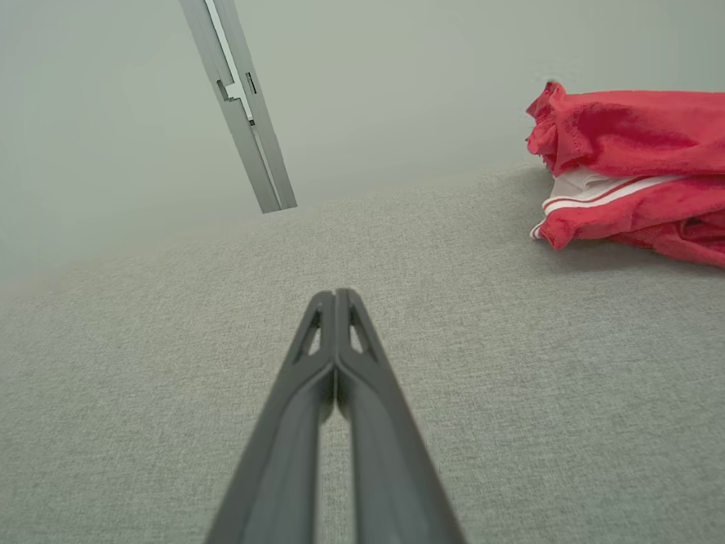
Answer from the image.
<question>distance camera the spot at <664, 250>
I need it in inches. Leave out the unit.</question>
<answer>10.5</answer>
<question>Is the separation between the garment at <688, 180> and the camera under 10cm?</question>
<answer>No</answer>
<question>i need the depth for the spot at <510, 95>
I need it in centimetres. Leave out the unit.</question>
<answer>70.7</answer>
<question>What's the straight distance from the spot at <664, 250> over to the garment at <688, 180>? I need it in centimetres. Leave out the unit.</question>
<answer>4.3</answer>
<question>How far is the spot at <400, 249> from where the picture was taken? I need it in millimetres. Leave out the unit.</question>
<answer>346</answer>
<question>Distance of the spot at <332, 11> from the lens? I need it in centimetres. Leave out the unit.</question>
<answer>62.7</answer>
